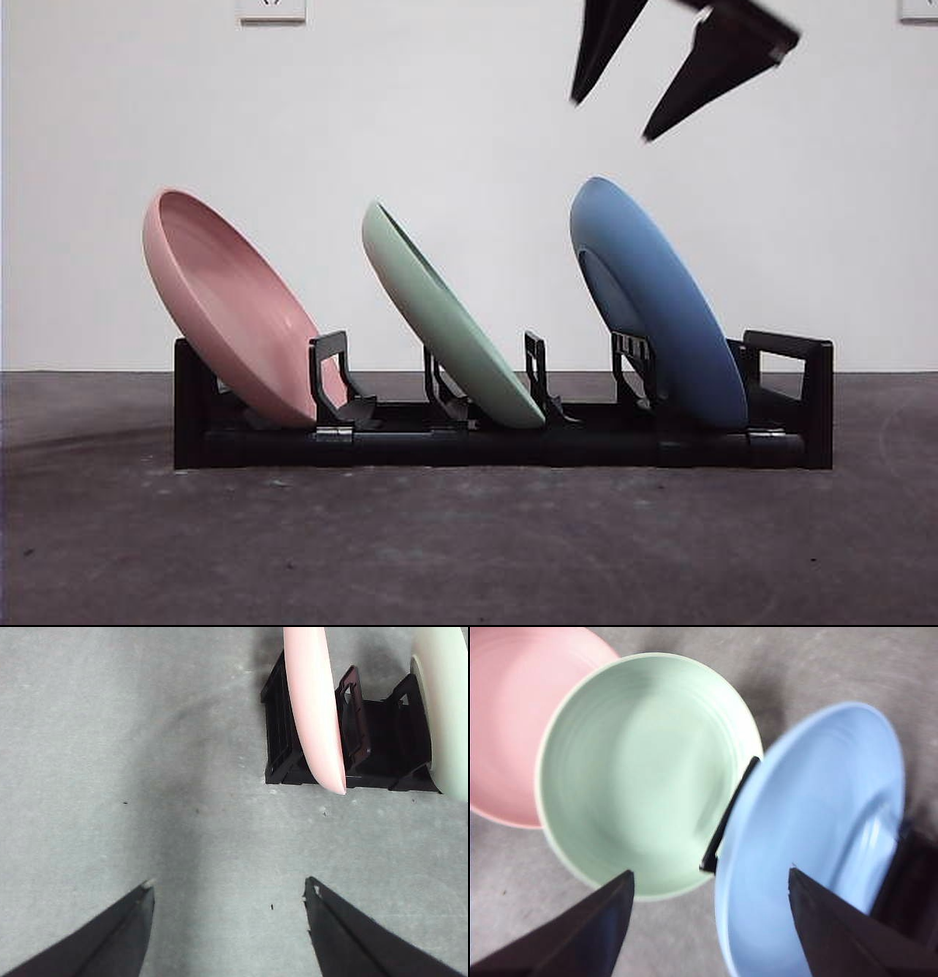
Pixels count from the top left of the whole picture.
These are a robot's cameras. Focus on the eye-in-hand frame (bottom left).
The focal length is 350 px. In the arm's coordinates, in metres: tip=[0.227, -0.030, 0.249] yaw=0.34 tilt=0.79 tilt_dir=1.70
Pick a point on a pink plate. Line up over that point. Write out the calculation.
Pink plate: pixel (311, 700)
Going straight down, the gripper lands at: (182, 934)
Offset right in the picture ≈ 0.080 m
Offset up in the picture ≈ 0.161 m
Picture right, in the arm's axes = (cos(yaw), sin(yaw)) = (cos(0.34), sin(0.34)) = (0.943, 0.333)
Picture up, in the arm's axes = (-sin(yaw), cos(yaw)) = (-0.333, 0.943)
Move = offset right · picture right + offset up · picture up = 0.080 · (0.943, 0.333) + 0.161 · (-0.333, 0.943) = (0.022, 0.178) m
New position = tip + move = (0.227, -0.030) + (0.022, 0.178) = (0.249, 0.148) m
Distance to move = √(0.022² + 0.178²) = 0.179 m
Lined up already (within 0.02 m)? 0.179 ≥ 0.02, so no
